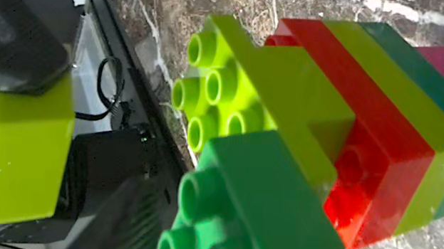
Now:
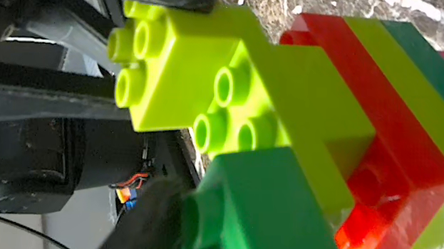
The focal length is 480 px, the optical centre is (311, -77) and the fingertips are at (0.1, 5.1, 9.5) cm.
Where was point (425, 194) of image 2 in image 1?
[403, 167]
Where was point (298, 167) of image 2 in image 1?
[284, 146]
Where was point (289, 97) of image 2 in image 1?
[273, 89]
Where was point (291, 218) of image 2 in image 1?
[280, 187]
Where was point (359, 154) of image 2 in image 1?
[342, 138]
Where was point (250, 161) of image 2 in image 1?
[240, 142]
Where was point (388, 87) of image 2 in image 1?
[366, 78]
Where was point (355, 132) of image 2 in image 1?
[336, 117]
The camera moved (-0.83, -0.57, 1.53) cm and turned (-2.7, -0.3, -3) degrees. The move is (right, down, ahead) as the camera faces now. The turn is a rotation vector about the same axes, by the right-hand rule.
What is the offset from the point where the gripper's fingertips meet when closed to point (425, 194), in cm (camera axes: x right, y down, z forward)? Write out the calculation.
In image 1: (403, 167)
Lens distortion: small
Corrected for the turn = (403, 167) rotated by (2.7, 0.3, 3) degrees = (391, 144)
Parallax in y = 144 - 194 = -50 px
Pixels from centre = 144 - (-77) = 221 px
Depth = (focal length * move down - pixels from centre * move ahead) / parallax = (480 * (-0.57) - 221 * 1.53) / (-50) = (-273.6 - 338.13) / (-50) = -611.73 / (-50) = 12.2 cm
Right of the camera ≈ 2.9 cm
Down from the camera ≈ 6.4 cm
Offset = (right, down, depth) - fingertips = (2.9, 6.4, 12.2) - (0.1, 5.1, 9.5) = (2.8, 1.3, 2.7) cm
Between the fingers? no
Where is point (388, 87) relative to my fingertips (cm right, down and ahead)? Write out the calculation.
In image 1: (366, 78)
Lens distortion: small
Corrected for the turn = (366, 78) rotated by (2.7, 0.3, 3) degrees = (360, 56)
Parallax in y = 56 - 87 = -31 px
Pixels from centre = 56 - (-77) = 133 px
Depth = (focal length * move down - pixels from centre * move ahead) / parallax = (480 * (-0.57) - 133 * 1.53) / (-31) = (-273.6 - 203.49) / (-31) = -477.09 / (-31) = 15.4 cm
Right of the camera ≈ 2.5 cm
Down from the camera ≈ 4.9 cm
Offset = (right, down, depth) - fingertips = (2.5, 4.9, 15.4) - (0.1, 5.1, 9.5) = (2.4, -0.2, 5.9) cm
Between the fingers? no
